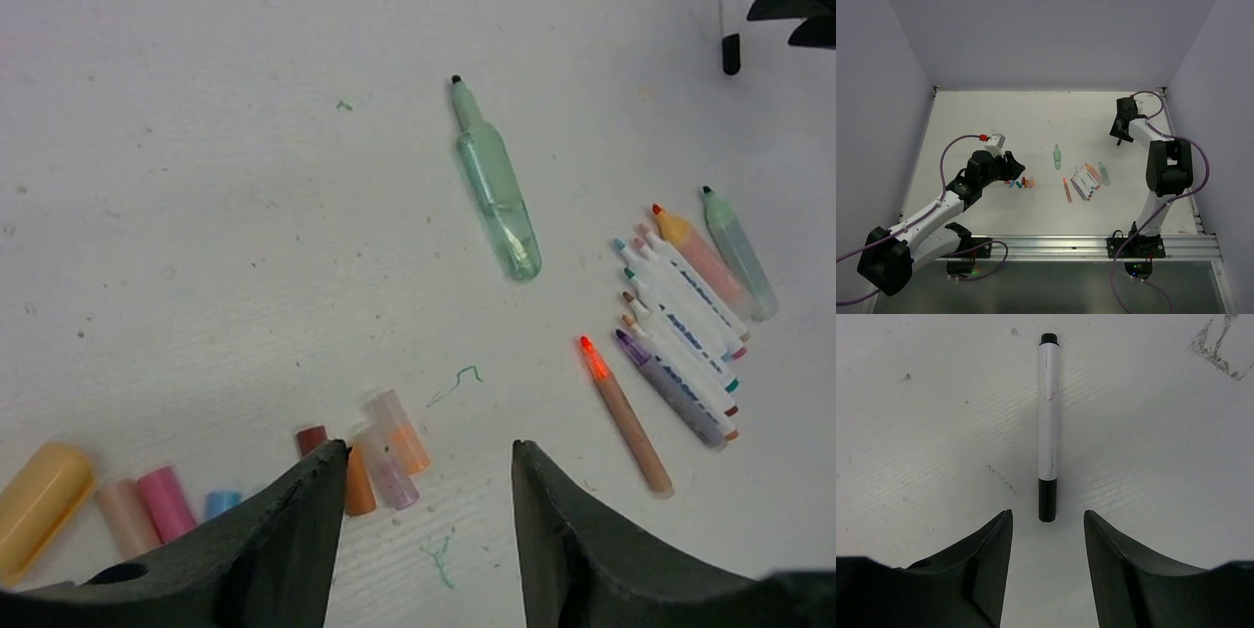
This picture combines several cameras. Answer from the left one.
**How long is the green highlighter at (498,199), measured along its longest visible side? No need to be exact. Tell me briefly.**
Measured along its longest side, the green highlighter at (498,199) is about 0.12 m.

**Need depth of the loose caps at (393,437) from the camera. No need to be exact. Tell me briefly.**
From where the picture was taken, the loose caps at (393,437) is about 0.26 m away.

**The green highlighter at (498,199) is how far from the camera? No need to be exact. Tell me briefly.**
Relative to the camera, the green highlighter at (498,199) sits at a depth of 0.31 m.

